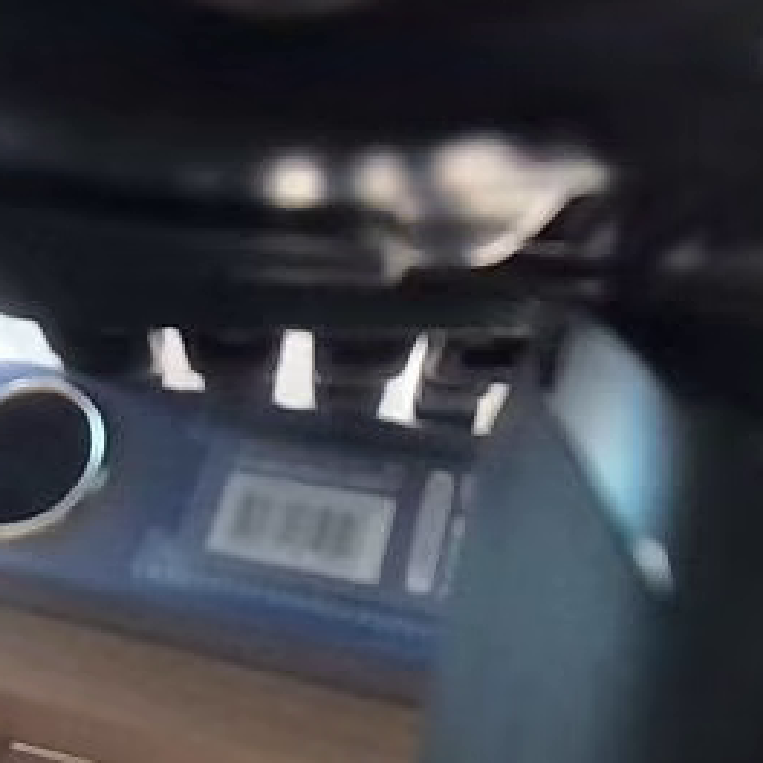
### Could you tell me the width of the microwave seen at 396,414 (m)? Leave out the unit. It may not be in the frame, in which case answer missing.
missing

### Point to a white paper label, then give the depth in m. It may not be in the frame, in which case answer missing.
310,521, 0.104m

